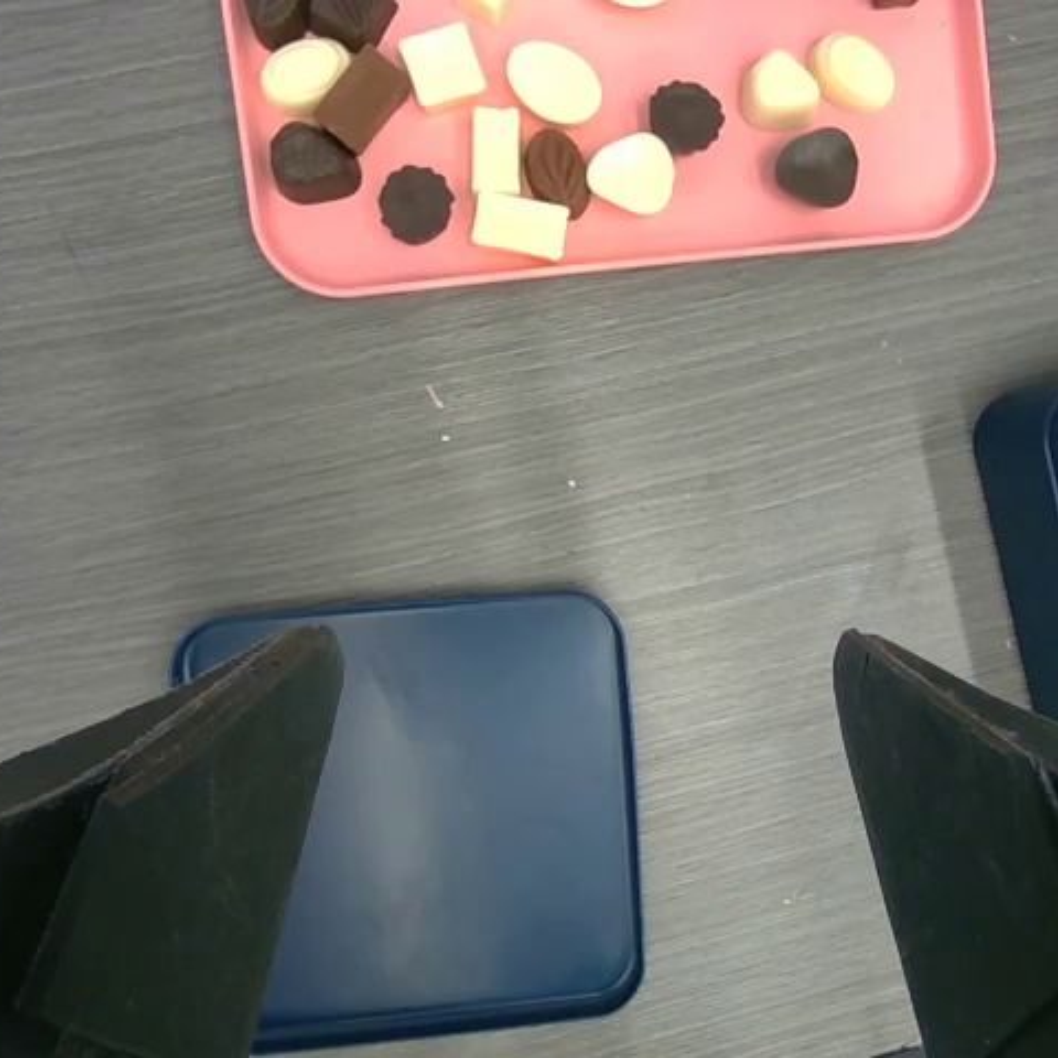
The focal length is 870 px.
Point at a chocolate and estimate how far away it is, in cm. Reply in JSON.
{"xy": [554, 166], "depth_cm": 34.1}
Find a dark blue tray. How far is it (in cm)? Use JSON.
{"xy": [466, 891], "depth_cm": 37.1}
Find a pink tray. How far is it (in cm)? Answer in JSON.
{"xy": [926, 153], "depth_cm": 36.8}
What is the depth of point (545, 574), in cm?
36.6
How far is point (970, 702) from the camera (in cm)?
10.4
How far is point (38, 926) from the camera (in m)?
0.068
